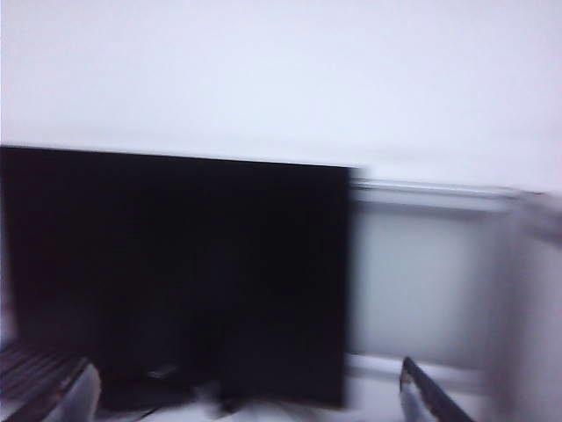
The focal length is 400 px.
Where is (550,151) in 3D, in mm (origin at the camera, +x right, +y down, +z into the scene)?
(368, -81, 559)

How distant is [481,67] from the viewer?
1.849 ft

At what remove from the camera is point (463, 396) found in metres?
0.60

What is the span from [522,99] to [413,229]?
0.23 m

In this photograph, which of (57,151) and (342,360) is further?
(57,151)

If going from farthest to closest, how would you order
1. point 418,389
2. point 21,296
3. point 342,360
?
point 21,296
point 342,360
point 418,389

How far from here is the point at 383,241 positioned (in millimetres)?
621

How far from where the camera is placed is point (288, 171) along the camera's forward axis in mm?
484

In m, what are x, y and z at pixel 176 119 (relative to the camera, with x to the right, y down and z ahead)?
(-0.179, -0.149, 0.658)

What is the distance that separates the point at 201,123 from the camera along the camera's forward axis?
0.65m

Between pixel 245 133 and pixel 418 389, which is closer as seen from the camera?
pixel 418 389

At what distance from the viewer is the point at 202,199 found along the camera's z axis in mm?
518

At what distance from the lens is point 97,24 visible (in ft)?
2.18

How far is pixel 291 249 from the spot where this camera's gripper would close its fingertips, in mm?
403

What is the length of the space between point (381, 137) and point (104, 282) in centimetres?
45.8

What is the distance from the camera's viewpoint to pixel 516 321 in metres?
0.56

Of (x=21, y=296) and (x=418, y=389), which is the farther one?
(x=21, y=296)

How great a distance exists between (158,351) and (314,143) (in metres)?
0.38

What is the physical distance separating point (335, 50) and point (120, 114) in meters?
0.37

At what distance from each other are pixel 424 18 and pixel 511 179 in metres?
0.26

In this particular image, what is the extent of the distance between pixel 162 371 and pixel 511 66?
2.148 ft

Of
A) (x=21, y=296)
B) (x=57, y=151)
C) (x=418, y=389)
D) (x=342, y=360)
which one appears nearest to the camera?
(x=418, y=389)

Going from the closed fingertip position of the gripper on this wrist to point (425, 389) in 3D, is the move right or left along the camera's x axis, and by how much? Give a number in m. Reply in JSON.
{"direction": "right", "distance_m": 0.038}

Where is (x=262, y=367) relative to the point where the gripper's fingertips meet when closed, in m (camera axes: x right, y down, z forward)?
(-0.023, 0.174, 0.441)

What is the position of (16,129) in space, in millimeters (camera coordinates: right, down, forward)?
(-486, -144, 721)

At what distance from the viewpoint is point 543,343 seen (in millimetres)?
523

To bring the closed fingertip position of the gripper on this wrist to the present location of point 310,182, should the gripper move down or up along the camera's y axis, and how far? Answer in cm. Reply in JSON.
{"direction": "up", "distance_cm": 7.0}
